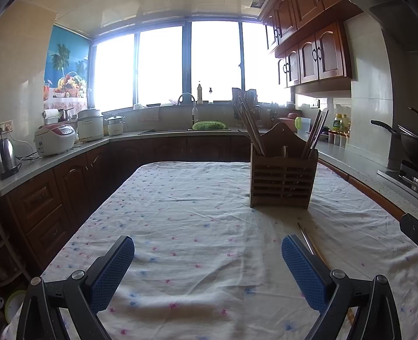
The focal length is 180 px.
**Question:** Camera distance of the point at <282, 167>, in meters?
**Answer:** Around 0.376m.

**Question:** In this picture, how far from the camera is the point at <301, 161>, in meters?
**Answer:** Maybe 0.363m.

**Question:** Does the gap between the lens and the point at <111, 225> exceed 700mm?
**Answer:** no

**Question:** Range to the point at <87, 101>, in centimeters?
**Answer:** The point at <87, 101> sits about 187.5cm away.

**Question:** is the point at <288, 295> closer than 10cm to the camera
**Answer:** no

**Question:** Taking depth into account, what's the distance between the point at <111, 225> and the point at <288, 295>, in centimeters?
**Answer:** Best guess: 35.6cm.

